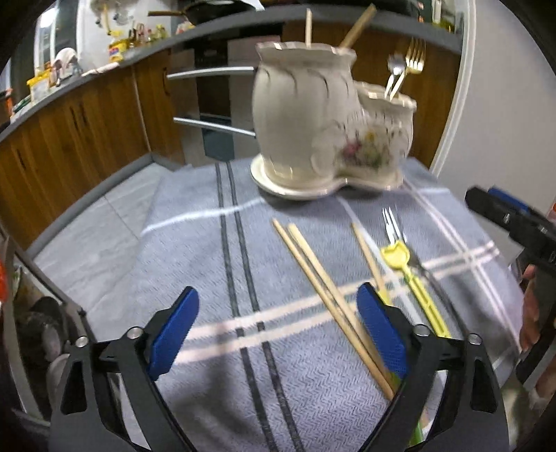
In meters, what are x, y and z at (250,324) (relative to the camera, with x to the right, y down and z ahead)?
(-0.019, 0.064, 0.134)

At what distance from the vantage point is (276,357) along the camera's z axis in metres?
0.118

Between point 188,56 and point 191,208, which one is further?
point 188,56

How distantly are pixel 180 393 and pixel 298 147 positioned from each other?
7.82 inches

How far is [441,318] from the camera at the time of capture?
13.0 centimetres

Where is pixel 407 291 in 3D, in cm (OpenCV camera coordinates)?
(10.8, 5.2, 15.1)

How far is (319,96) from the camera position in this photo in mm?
133

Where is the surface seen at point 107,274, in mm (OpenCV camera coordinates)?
(-725, 188, 683)

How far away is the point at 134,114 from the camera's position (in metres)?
0.973

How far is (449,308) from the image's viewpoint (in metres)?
0.135

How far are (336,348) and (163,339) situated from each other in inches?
4.16

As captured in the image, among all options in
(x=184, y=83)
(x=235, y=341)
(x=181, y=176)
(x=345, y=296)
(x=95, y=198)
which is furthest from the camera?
(x=95, y=198)

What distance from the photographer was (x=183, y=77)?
59.8 centimetres

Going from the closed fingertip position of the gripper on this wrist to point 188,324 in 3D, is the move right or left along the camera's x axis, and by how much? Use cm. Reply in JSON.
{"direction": "left", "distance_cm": 4.6}

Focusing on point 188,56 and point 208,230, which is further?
point 188,56

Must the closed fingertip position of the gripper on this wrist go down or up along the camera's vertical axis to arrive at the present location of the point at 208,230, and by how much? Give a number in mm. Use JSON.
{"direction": "up", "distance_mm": 34}

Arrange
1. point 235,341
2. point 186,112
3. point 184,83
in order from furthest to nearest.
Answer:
point 186,112 → point 184,83 → point 235,341

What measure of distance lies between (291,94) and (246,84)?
0.553m

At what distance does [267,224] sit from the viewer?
19.9 cm

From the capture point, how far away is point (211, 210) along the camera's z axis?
208 millimetres

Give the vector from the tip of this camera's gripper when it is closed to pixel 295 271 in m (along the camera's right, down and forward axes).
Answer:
(0.014, -0.002, 0.035)

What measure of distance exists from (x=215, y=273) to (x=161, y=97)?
1103 millimetres

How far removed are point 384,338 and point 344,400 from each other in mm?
64

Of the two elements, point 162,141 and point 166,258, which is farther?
point 162,141

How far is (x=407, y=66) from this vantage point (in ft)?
0.552

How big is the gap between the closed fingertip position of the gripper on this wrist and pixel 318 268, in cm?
4.8
